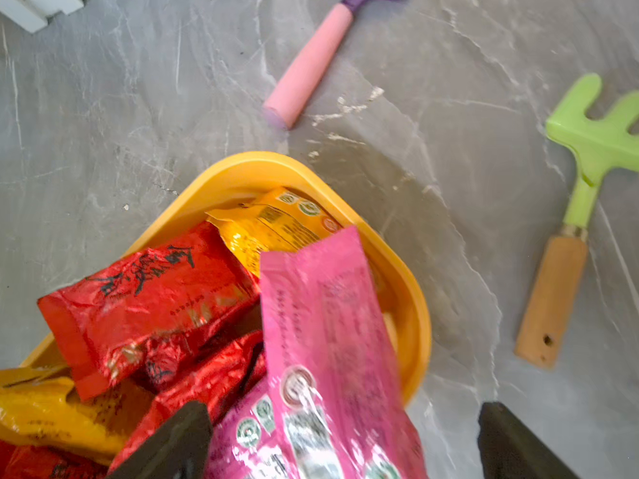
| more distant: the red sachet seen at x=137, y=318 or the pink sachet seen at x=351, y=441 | the red sachet |
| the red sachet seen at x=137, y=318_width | 64 mm |
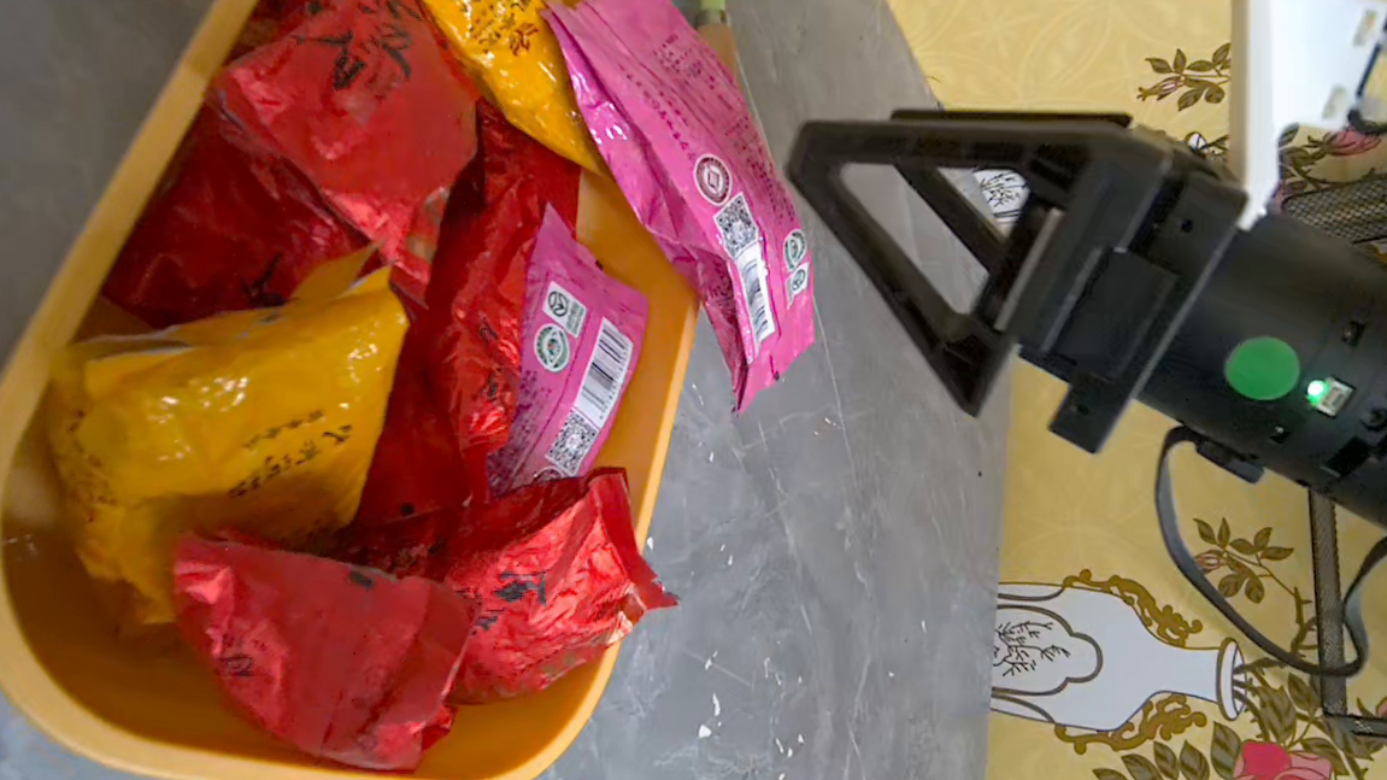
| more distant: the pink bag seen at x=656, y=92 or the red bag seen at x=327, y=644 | the pink bag |
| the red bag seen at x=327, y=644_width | 53 mm |
